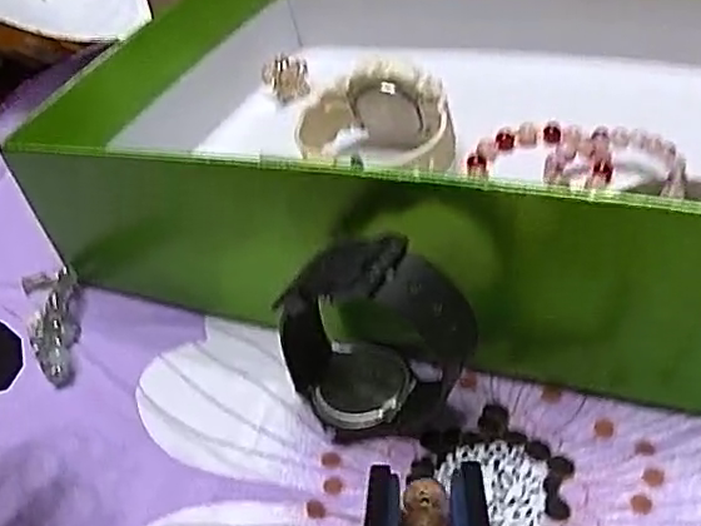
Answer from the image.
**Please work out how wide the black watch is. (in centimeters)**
5.5 cm.

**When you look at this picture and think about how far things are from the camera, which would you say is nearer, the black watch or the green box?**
The green box.

